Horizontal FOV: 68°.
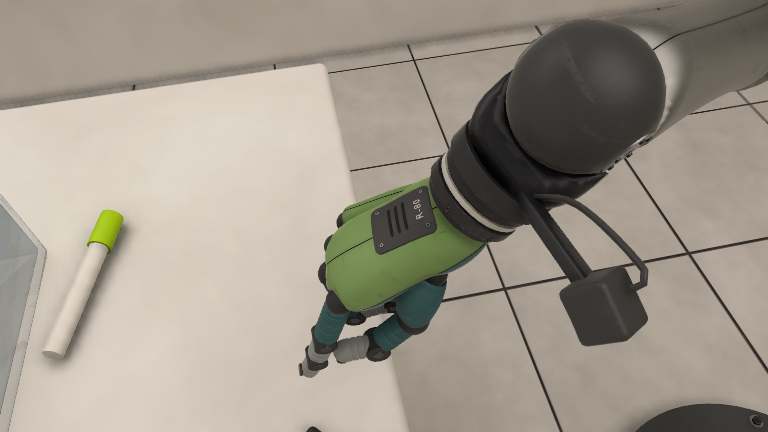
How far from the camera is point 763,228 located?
5.063ft

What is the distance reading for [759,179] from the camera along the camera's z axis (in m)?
1.66

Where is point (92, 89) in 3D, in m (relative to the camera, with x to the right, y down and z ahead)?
(-1.029, -0.447, 2.028)

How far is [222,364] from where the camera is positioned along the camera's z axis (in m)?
0.57

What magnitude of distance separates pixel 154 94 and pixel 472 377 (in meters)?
0.89

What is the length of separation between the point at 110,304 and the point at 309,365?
1.078 feet

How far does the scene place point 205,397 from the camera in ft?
1.79

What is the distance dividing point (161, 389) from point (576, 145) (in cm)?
46.4

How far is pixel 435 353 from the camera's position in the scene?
4.411 feet

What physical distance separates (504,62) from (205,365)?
175.3cm

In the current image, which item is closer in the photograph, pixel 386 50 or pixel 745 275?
pixel 745 275

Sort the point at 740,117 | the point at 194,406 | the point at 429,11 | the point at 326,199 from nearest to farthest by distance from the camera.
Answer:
the point at 194,406
the point at 326,199
the point at 740,117
the point at 429,11

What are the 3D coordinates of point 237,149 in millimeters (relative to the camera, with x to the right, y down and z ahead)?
(-195, -88, 763)

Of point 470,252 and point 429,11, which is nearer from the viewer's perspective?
point 470,252

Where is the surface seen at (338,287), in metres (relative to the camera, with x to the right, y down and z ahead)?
(-0.027, 0.043, 0.341)

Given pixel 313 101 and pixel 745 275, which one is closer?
pixel 313 101

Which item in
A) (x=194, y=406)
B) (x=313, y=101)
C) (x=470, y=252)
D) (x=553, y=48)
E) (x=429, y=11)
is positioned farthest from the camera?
(x=429, y=11)

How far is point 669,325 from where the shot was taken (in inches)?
53.91

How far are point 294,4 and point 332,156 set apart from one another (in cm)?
136.9

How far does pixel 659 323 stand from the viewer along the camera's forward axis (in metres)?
1.37

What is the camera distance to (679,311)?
4.568ft

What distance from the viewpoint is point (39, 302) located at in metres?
0.62

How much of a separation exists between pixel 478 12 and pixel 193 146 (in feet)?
5.25
